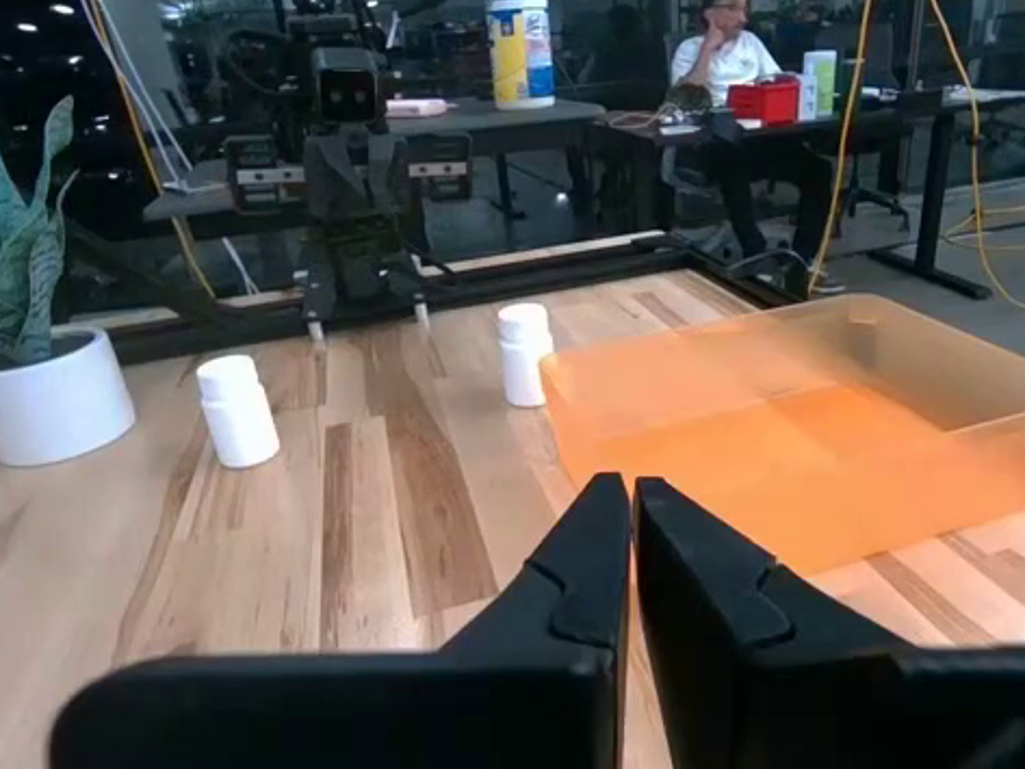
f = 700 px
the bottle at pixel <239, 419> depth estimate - 0.475 m
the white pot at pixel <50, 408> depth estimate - 0.500 m
